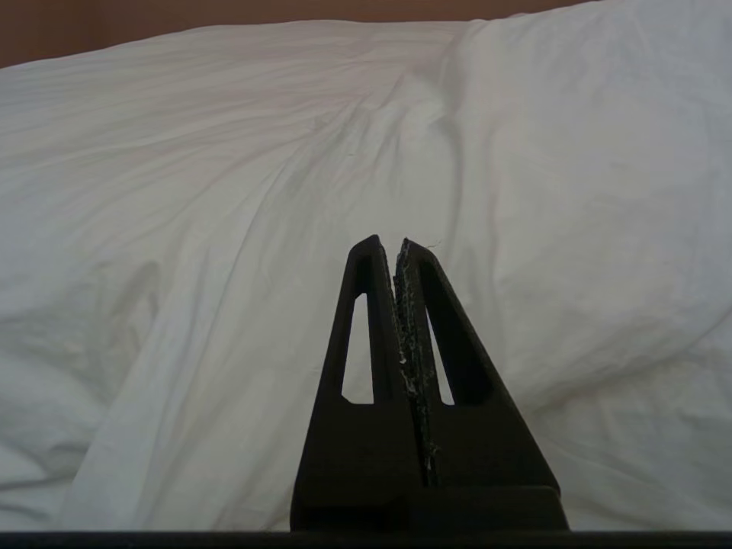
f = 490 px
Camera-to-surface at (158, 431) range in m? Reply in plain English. The surface at (158, 431) sits about 0.334 m away.
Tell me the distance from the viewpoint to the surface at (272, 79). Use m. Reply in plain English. I'd say 0.833 m.
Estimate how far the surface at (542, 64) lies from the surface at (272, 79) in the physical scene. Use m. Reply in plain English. It comes to 0.532 m.
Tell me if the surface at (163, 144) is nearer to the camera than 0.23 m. No.
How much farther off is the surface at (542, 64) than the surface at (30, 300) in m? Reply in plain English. 0.063 m behind.
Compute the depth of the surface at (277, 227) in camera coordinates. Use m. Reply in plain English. Estimated at 0.368 m.
